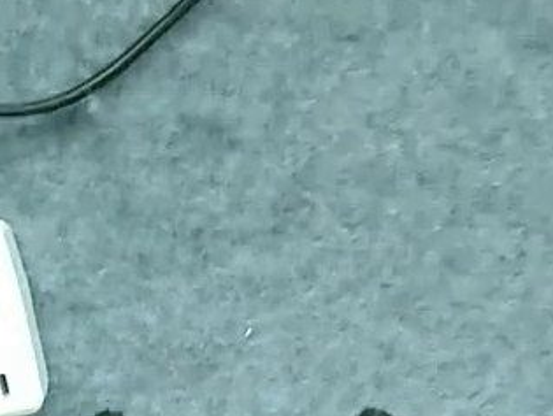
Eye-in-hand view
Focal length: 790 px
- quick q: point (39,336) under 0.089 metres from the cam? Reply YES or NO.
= NO
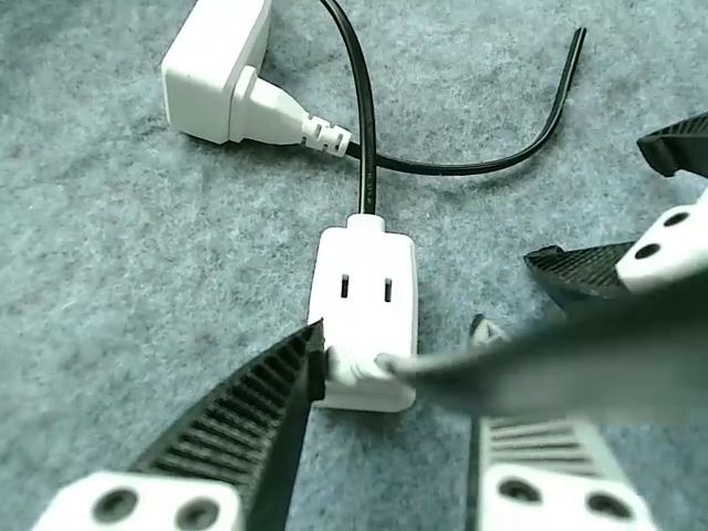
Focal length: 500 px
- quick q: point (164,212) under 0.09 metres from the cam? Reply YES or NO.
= NO
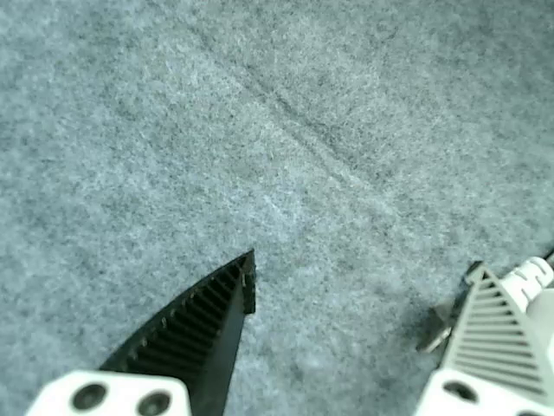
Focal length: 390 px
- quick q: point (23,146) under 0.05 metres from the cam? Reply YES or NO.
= NO
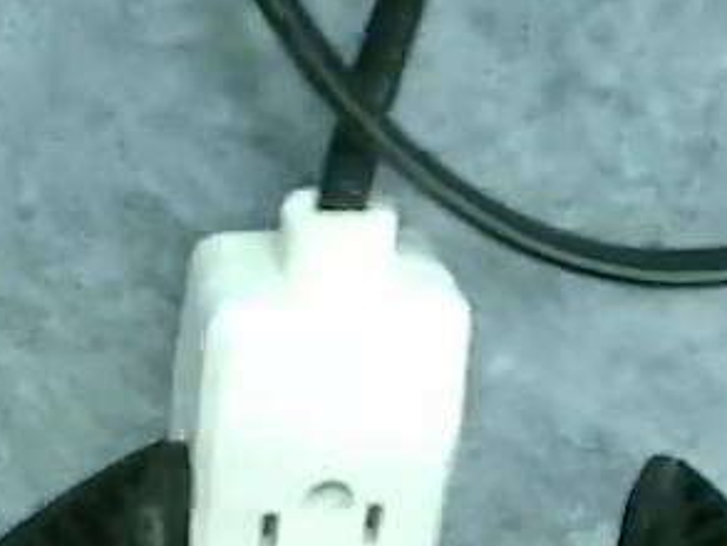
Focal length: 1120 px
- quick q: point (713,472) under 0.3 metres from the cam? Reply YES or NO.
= YES
